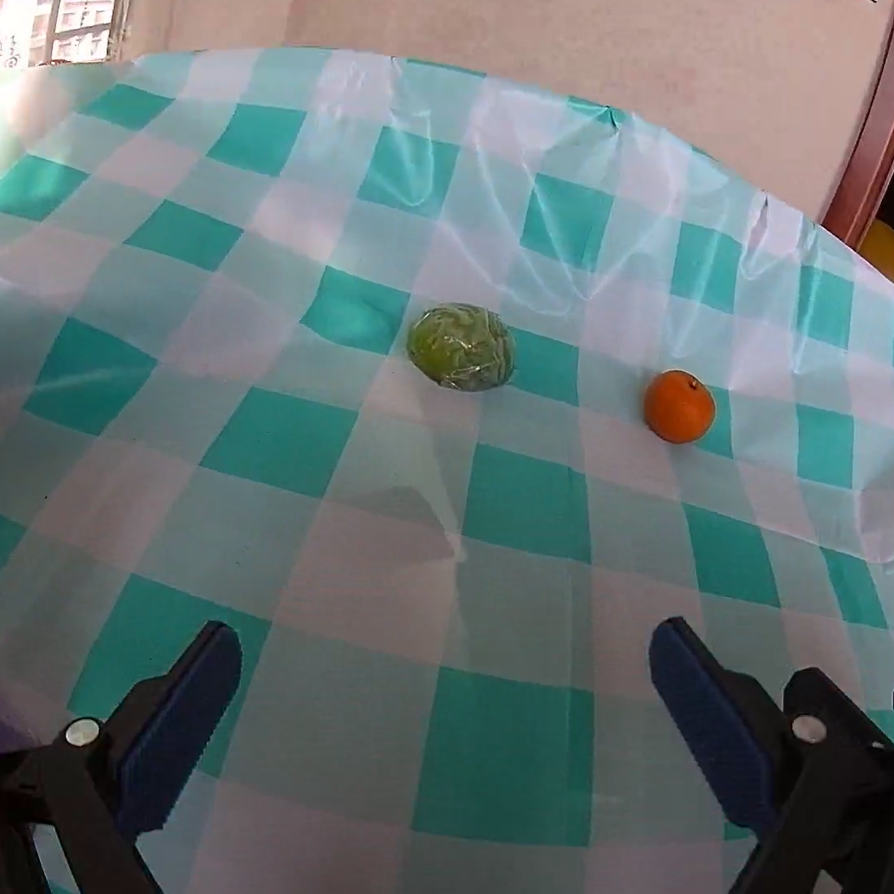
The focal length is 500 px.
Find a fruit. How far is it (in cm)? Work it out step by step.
Location: (460, 345)
Opposite edges: (407, 347), (514, 347)
Apparent span = 514 - 407 = 107 px
True span: about 5.8 cm
Distance from the camera = focal length * true span / apparent span = 500 * 5.8 / 107 = 27.1 cm
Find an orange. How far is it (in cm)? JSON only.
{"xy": [677, 399], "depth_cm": 26.4}
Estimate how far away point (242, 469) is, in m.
0.20
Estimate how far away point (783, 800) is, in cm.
5.1
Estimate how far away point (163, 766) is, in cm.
6.6
